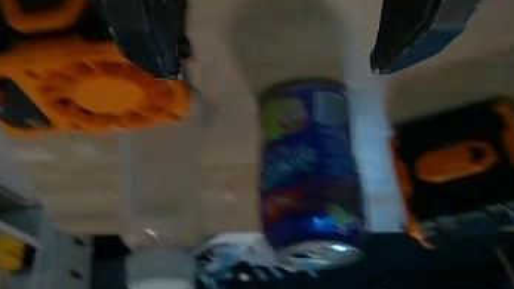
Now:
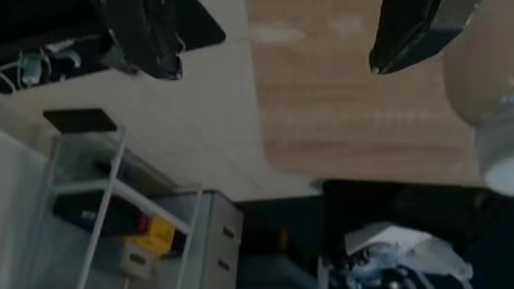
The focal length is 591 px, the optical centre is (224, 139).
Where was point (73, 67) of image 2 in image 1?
out of view
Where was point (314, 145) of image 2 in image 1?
[87, 213]
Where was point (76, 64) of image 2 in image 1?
out of view
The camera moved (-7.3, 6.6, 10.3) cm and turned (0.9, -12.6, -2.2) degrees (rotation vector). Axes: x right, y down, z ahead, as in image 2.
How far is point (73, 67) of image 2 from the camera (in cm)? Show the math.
In image 1: out of view, so can't triangulate
Depth ≈ 139.4 cm
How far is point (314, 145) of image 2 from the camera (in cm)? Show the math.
In image 1: (87, 213)
Lens distortion: small
With the camera's turn undone = (87, 213) rotated by (-0.9, 12.6, 2.2) degrees = (216, 218)
Shift in x = 216 - 314 = -98 px
Pixels from centre = 216 - 224 = -8 px
Depth = (focal length · move right - pixels from centre · move ahead) / shift = (591 · (-7.3) - (-8) · 10.3) / (-98) = (-4314.3 - (-82.4)) / (-98) = -4231.9 / (-98) = 43.2 cm
